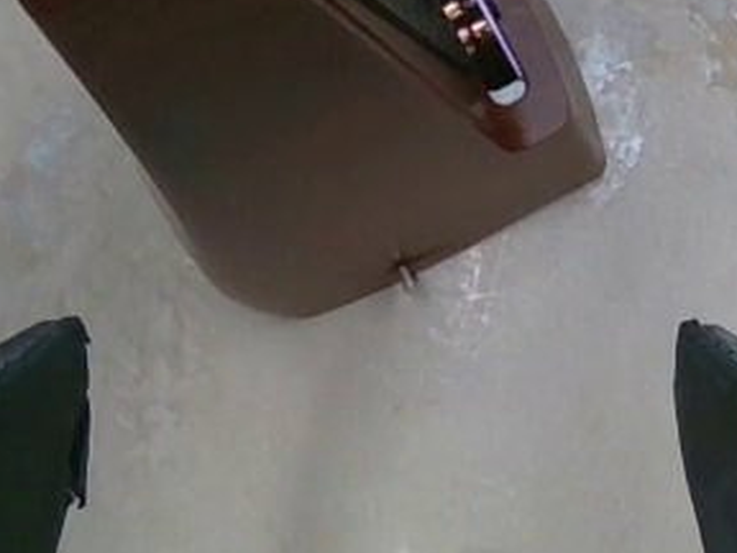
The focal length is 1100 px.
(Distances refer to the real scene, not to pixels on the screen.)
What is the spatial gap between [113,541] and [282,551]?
4.9cm

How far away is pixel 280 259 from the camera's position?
243 millimetres

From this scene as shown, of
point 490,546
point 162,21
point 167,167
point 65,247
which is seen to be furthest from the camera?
point 65,247

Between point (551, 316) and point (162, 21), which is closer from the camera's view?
point (162, 21)

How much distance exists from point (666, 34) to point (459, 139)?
0.119m

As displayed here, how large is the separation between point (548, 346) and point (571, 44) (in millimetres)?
87

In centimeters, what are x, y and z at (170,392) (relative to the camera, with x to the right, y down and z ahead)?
(-5.6, 3.2, 32.3)

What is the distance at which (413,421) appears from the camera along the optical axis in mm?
313

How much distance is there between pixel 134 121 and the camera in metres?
0.161

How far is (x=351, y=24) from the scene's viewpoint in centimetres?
16.2

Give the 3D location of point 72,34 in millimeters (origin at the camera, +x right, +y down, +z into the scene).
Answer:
(-36, -30, 136)

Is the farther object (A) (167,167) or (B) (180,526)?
(B) (180,526)

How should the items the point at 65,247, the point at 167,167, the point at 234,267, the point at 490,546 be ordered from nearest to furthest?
the point at 167,167 → the point at 234,267 → the point at 490,546 → the point at 65,247

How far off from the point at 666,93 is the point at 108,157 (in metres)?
0.165

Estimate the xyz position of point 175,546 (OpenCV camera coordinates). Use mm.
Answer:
(-54, 75, 320)

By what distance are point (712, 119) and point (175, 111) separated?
192mm

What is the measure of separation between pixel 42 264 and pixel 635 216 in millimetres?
174

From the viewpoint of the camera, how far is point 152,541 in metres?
0.321

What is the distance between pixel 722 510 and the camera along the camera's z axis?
12.7 centimetres

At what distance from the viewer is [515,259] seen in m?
0.311

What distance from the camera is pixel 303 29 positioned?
6.16 inches

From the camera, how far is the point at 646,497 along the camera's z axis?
0.302 m
